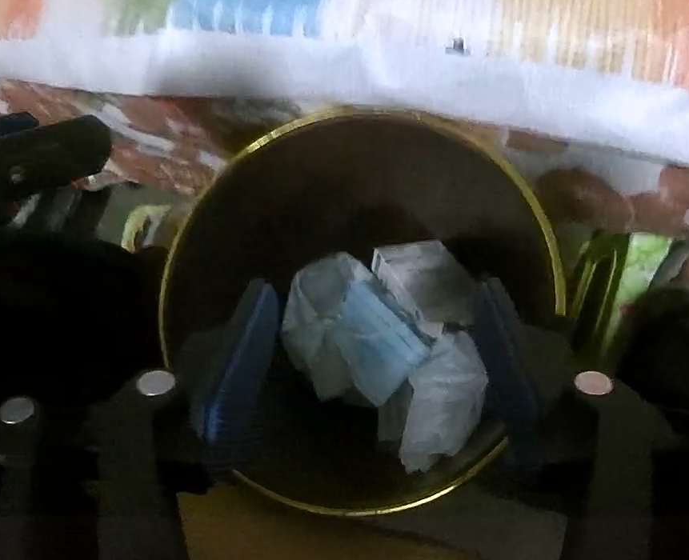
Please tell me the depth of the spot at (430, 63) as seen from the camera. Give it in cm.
Approx. 24.8cm.
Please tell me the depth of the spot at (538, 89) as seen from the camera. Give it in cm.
Approx. 23.1cm.
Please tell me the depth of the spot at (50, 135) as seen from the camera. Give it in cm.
Approx. 12.3cm.
